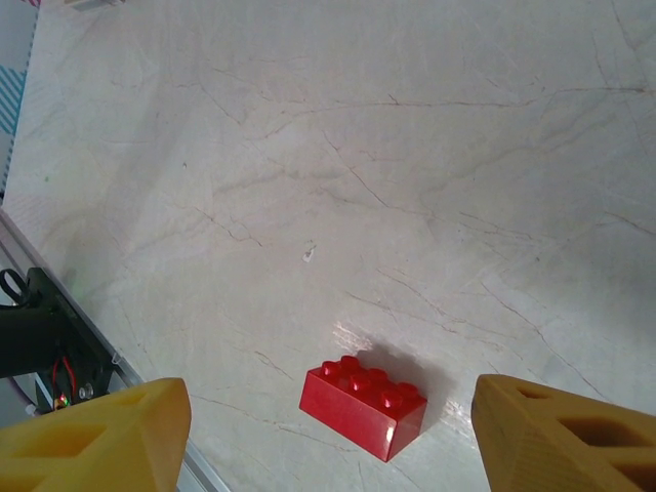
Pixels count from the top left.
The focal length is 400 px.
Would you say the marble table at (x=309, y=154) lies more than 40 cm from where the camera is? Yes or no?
No.
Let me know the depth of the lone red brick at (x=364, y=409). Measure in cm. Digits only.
16.8
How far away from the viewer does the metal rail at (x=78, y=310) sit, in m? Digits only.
0.398
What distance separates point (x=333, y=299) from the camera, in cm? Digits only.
21.7
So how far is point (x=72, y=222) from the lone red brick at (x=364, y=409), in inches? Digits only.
15.1
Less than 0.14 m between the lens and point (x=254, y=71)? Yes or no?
No.
